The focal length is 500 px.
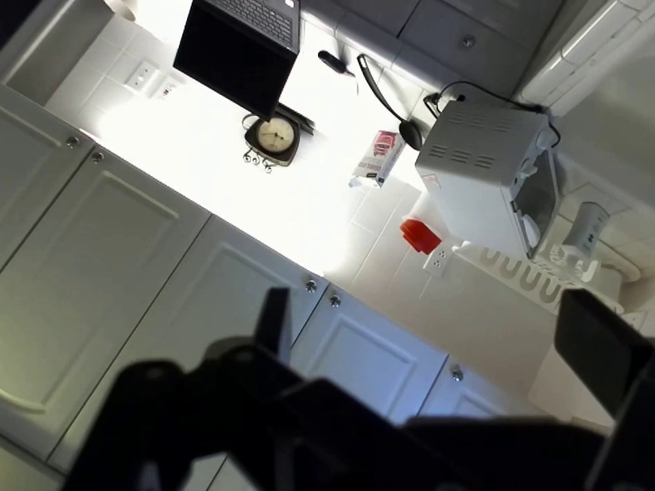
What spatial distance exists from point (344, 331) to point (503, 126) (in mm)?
639

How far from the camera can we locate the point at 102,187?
4.067 ft

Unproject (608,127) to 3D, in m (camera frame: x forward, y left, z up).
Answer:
(1.180, -0.666, 0.281)

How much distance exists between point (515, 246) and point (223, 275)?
740mm

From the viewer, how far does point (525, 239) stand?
118.8 cm

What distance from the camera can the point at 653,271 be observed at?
1377mm

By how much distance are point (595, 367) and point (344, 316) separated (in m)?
1.204

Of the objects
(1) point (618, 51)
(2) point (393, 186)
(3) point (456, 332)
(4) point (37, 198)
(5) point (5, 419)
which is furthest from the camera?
(2) point (393, 186)

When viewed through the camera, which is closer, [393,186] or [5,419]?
[5,419]

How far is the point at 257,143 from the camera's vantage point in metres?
1.971

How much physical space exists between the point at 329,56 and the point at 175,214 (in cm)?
62.3

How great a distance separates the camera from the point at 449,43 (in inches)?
49.11

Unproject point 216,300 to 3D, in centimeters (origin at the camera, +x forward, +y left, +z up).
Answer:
(125.0, 27.6, -13.7)

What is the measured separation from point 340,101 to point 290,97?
0.288 m

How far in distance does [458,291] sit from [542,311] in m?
0.303

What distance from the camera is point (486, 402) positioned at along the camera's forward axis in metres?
1.328

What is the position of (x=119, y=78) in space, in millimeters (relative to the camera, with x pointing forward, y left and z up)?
(1993, 822, 661)

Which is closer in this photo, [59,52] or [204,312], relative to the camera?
[204,312]

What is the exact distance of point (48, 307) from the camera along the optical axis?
1.172 m

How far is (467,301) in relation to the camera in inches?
68.65

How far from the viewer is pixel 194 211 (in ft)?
4.165

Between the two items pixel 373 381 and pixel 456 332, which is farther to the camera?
pixel 456 332

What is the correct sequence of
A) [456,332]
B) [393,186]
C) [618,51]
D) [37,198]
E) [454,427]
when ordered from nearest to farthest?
[454,427], [618,51], [37,198], [456,332], [393,186]
